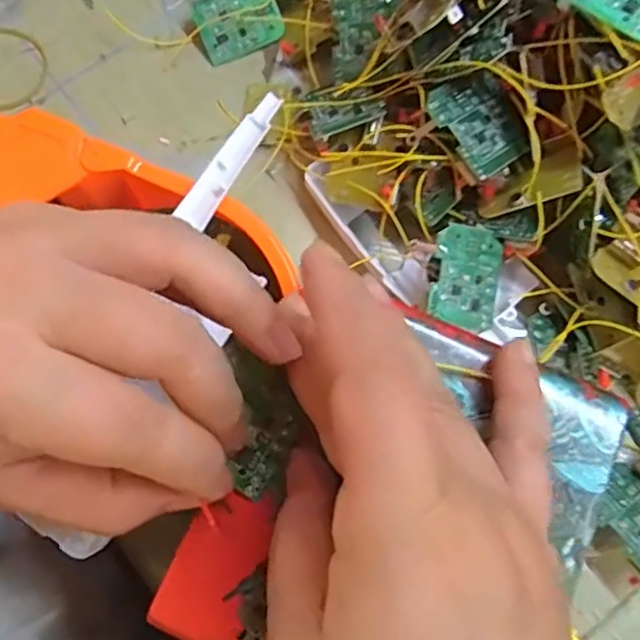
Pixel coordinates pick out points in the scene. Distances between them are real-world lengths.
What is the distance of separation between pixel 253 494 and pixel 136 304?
7.2 cm

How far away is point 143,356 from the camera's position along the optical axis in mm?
142

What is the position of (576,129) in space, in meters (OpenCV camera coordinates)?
(0.106, -0.079, 0.267)

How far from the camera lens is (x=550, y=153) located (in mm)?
272

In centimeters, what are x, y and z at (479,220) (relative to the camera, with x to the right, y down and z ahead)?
(6.9, -4.3, 27.7)

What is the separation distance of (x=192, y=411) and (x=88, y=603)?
8.08 inches

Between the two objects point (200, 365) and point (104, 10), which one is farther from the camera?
point (104, 10)

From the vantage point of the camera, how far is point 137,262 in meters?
0.15

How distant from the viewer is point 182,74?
32.2cm

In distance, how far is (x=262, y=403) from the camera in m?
0.19

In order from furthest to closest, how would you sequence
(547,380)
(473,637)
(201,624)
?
(547,380) > (201,624) > (473,637)

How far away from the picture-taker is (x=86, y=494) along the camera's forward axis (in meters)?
0.16

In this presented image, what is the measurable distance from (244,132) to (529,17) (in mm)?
131

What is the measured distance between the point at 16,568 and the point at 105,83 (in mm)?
242

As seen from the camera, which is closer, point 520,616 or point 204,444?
point 520,616

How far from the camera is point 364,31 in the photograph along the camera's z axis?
0.29 metres

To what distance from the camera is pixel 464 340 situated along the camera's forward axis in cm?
20.2

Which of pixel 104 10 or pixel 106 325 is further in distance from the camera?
pixel 104 10

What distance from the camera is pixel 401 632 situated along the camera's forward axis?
0.12 m

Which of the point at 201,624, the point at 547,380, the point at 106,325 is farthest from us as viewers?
the point at 547,380

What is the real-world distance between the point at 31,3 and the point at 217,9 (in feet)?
0.34

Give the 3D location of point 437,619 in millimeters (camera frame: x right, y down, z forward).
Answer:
(21, 54, 117)

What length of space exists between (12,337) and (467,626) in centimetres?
10.7
